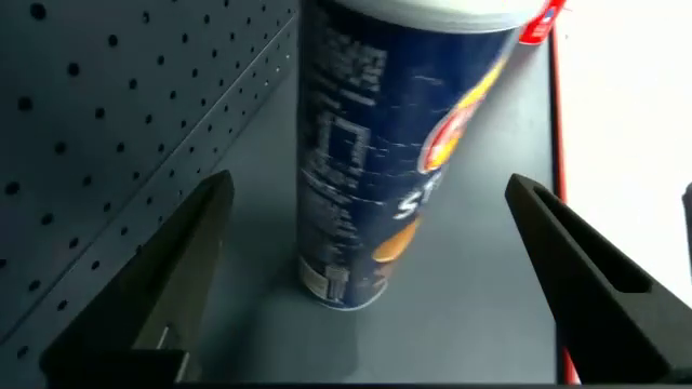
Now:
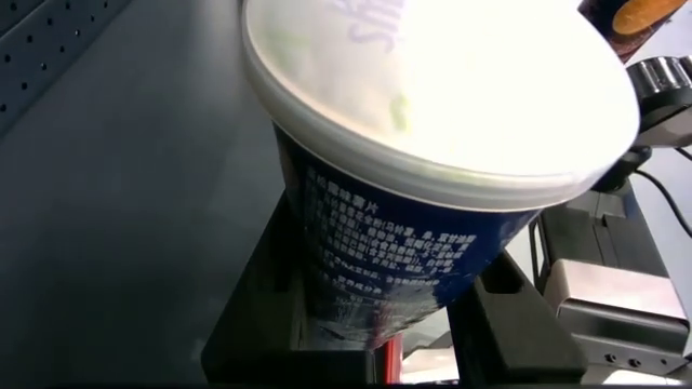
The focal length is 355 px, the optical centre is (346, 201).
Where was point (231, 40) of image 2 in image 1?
hidden
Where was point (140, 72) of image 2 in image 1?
hidden
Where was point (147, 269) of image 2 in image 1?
hidden
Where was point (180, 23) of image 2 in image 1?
hidden
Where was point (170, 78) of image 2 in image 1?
hidden
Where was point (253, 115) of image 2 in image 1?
hidden
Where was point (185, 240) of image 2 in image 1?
hidden
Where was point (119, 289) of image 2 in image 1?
hidden
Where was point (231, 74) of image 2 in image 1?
hidden
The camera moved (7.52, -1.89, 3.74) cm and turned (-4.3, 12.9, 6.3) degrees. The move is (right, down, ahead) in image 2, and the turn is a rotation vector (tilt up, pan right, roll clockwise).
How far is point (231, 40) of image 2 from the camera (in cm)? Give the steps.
Match in image 1: hidden, so can't triangulate
Estimated depth ≈ 37.6 cm
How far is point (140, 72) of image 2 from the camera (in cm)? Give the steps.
Match in image 1: hidden, so can't triangulate
Estimated depth ≈ 32.4 cm
